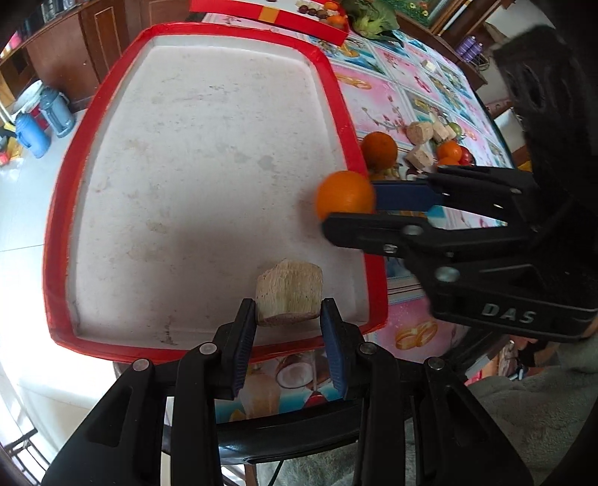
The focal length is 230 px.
Prompt: Guess how far the beige cut chunk at [289, 292] is from the lens. [cm] A rough figure will do.
Response: 11

Prompt: Now determine: the spot at [325, 98] or the red-rimmed white tray at [209, 157], which is farther from the camera?
Response: spot at [325, 98]

Prompt: Check whether the distance from the camera to the spot at [352, 85] exceeds 40 centimetres. Yes or no?
Response: no

Prompt: I want to know how far the spot at [338, 105] is from the camera. [cm] A rough figure will do.
Response: 18

